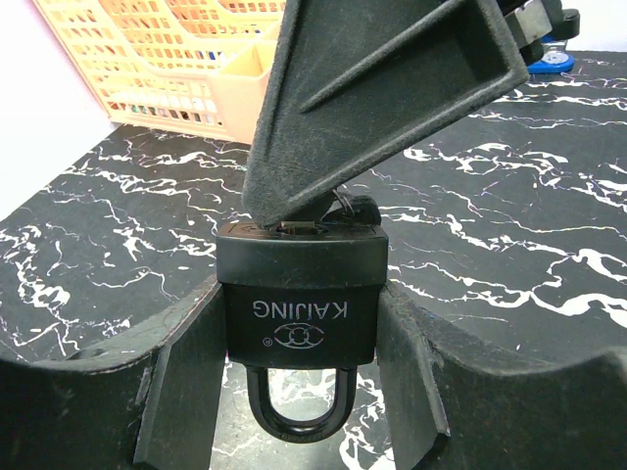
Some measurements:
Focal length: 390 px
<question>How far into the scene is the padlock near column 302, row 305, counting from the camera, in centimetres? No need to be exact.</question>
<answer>Roughly 12 cm from the viewpoint.</answer>
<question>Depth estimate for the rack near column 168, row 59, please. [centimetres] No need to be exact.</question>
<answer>Its depth is about 54 cm.</answer>
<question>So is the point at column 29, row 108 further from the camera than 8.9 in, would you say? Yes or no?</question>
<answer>yes</answer>
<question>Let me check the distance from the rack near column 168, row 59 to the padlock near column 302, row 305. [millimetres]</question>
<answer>Around 539 mm, point to point.</answer>
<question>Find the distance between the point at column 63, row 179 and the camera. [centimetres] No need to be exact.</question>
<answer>Close to 50 cm.</answer>
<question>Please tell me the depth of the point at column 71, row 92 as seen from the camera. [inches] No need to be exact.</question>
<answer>Somewhere near 21 in.</answer>
